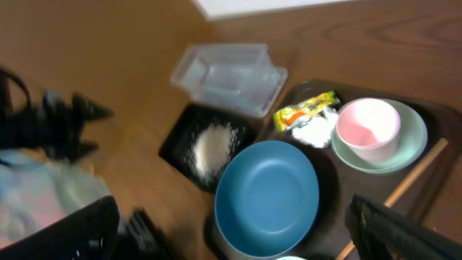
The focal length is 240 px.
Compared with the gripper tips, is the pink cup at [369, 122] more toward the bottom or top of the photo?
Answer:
top
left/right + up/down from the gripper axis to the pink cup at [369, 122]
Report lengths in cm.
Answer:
19.4 centimetres right, 5.4 centimetres down
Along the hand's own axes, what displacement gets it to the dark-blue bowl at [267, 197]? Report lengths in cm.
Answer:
7.2 centimetres right, 23.3 centimetres down, 28.1 centimetres forward
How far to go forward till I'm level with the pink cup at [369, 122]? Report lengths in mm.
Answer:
227 millimetres
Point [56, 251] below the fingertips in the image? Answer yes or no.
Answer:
yes
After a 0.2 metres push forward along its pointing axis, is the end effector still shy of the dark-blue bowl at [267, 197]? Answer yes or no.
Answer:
yes
